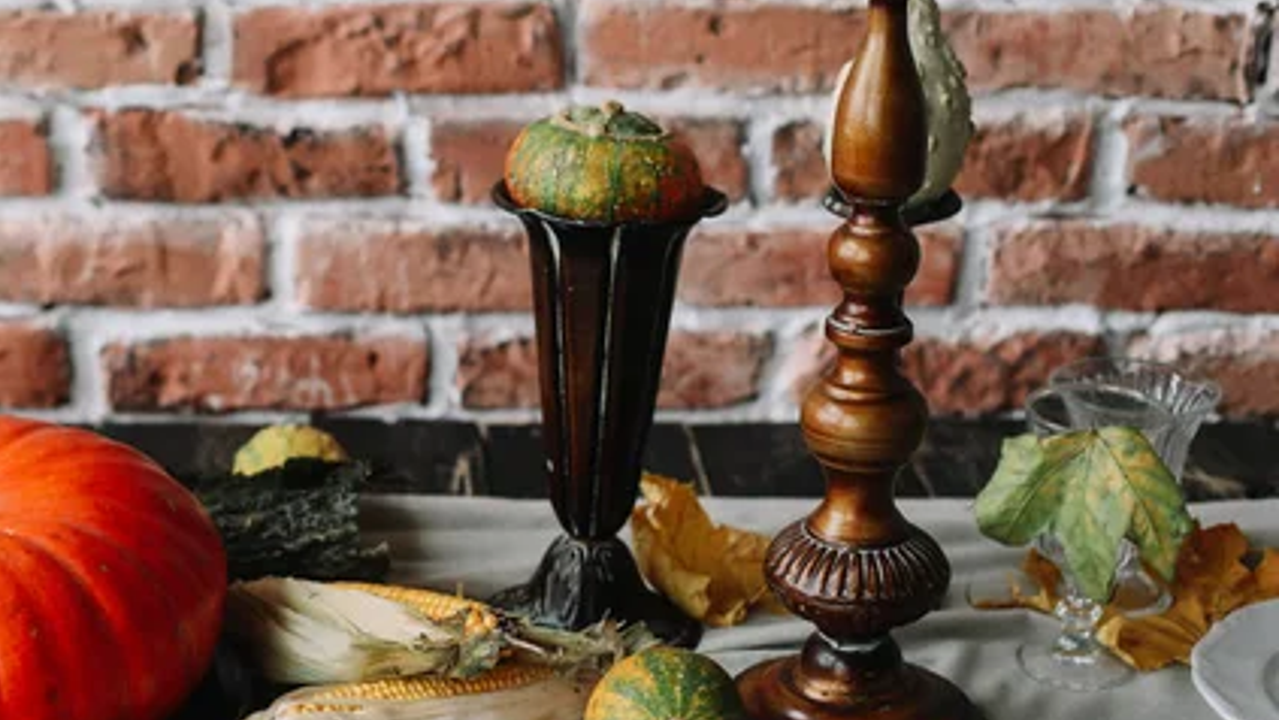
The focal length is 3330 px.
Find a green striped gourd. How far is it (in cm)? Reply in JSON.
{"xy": [606, 167], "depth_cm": 171.1}
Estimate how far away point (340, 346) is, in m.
2.358
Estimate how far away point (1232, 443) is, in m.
2.185
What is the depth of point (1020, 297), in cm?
233.1
